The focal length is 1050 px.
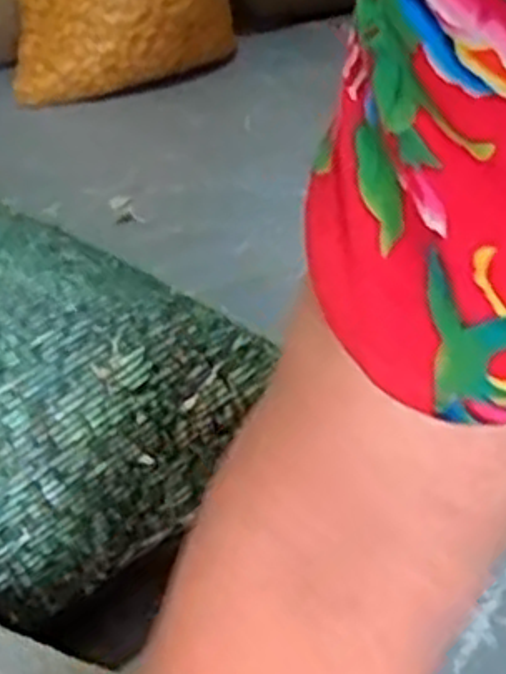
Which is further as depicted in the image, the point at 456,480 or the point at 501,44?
the point at 456,480

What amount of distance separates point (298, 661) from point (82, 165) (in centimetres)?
94.2

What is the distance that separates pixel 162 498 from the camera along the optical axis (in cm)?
61.8

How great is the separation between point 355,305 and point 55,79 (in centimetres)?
115.2

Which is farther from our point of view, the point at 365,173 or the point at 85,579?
the point at 85,579

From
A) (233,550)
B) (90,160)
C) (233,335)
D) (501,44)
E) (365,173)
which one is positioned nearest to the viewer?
(501,44)

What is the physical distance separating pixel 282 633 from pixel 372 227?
0.125m

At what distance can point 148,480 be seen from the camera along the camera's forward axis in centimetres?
60.7

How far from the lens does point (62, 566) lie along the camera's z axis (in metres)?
0.591

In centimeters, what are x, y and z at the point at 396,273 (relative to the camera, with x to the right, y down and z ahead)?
(3.6, -1.6, 25.9)

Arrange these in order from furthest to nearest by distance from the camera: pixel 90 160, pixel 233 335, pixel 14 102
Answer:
pixel 14 102 → pixel 90 160 → pixel 233 335

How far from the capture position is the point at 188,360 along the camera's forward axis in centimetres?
62.5

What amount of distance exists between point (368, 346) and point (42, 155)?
1005mm

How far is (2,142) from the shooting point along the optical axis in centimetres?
124.5

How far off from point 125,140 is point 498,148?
1.046 meters

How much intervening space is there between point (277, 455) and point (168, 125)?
100.0cm

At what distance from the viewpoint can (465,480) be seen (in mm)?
290

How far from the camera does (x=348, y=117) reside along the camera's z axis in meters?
0.271

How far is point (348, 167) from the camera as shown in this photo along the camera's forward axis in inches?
10.61

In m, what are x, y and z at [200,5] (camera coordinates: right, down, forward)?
(-0.071, -0.446, 1.376)

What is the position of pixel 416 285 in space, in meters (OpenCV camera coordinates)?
(0.040, -0.013, 0.255)

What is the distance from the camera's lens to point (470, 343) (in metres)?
0.256

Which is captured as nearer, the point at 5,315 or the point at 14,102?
the point at 5,315
